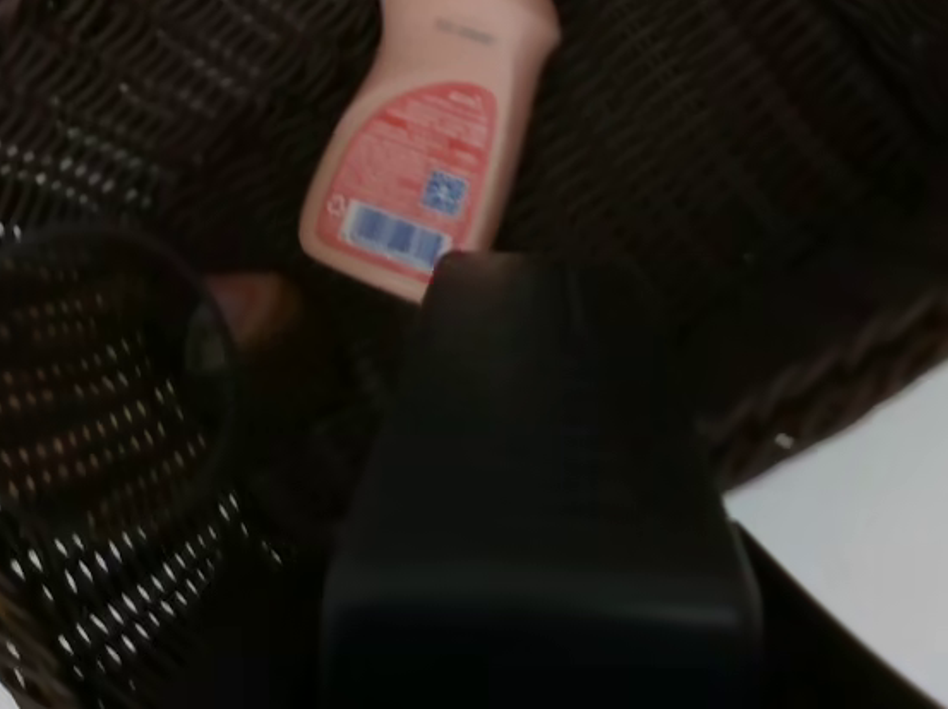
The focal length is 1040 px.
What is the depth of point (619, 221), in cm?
30.1
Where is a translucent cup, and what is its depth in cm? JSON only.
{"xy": [88, 369], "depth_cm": 31.0}
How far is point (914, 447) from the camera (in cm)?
29.3
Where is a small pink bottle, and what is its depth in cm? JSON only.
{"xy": [438, 161], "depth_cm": 28.0}
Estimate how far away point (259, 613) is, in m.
0.098
